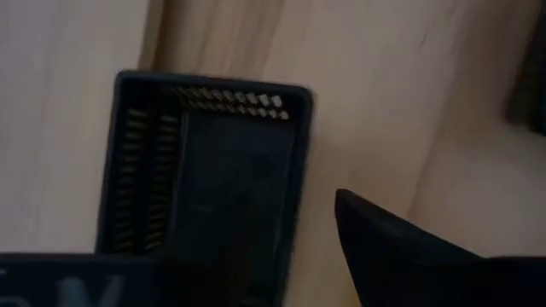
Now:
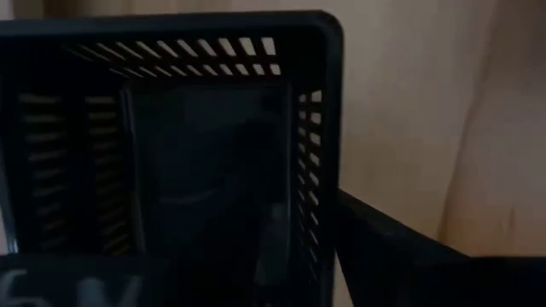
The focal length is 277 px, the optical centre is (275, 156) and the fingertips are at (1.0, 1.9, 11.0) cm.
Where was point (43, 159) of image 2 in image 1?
[130, 149]
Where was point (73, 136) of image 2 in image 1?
[149, 138]
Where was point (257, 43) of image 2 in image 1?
[269, 98]
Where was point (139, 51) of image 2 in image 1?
[199, 94]
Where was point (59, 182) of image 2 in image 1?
[134, 165]
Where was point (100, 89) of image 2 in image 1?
[170, 111]
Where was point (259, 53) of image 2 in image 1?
[271, 104]
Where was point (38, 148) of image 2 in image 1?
[129, 142]
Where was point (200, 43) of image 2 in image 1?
[235, 95]
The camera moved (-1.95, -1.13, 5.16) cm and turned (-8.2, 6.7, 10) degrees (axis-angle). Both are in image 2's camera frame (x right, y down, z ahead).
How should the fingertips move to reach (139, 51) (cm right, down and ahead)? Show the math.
Same point in image 1: (199, 94)
Lens distortion: small
With the camera's turn undone = (199, 94) rotated by (8.2, -6.7, -10) degrees = (145, 66)
Parallax in y = 66 - 51 = 15 px
Pixels from centre = 66 - 156 = -90 px
Depth = (focal length * move down - pixels from centre * move ahead) / parallax = (277 * (-1.13) - (-90) * 5.16) / 15 = (-313.01 - (-464.4)) / 15 = 151.39 / 15 = 10.1 cm
Right of the camera = (x - centre x) * depth / focal length = (139 - 275) * 10.1 / 277 = -5.0 cm
Down from the camera = (y - centre y) * depth / focal length = (51 - 156) * 10.1 / 277 = -3.8 cm
From the fingertips = (right, down, depth) - fingertips = (-5.0, -3.8, 10.1) - (1.0, 1.9, 11.0) = (-6.0, -5.7, -0.9) cm
Between the fingers? no
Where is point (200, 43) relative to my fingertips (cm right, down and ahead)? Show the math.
Same point in image 1: (235, 95)
Lens distortion: small
With the camera's turn undone = (235, 95) rotated by (8.2, -6.7, -10) degrees = (184, 61)
Parallax in y = 61 - 43 = 18 px
Pixels from centre = 61 - 156 = -95 px
Depth = (focal length * move down - pixels from centre * move ahead) / parallax = (277 * (-1.13) - (-95) * 5.16) / 18 = (-313.01 - (-490.2)) / 18 = 177.19 / 18 = 9.8 cm
Right of the camera = (x - centre x) * depth / focal length = (200 - 275) * 9.8 / 277 = -2.7 cm
Down from the camera = (y - centre y) * depth / focal length = (43 - 156) * 9.8 / 277 = -4.0 cm
From the fingertips = (right, down, depth) - fingertips = (-2.7, -4.0, 9.8) - (1.0, 1.9, 11.0) = (-3.7, -5.9, -1.2) cm
Between the fingers? no
